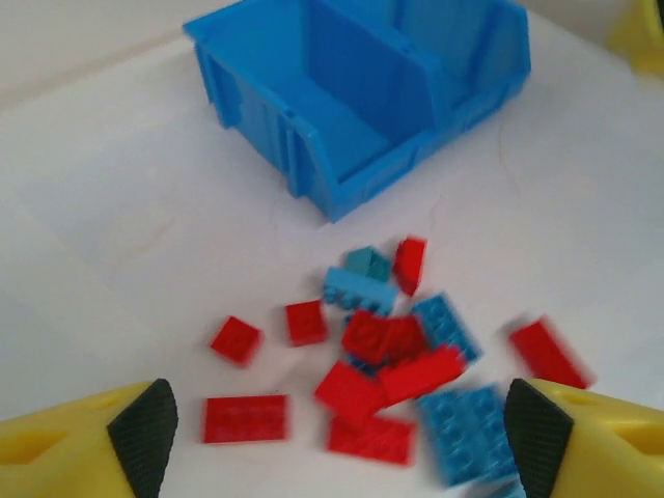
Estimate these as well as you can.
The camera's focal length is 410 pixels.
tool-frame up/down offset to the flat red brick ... Down 17.1 centimetres
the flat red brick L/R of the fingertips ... Left
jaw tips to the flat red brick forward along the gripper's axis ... 14.6 centimetres
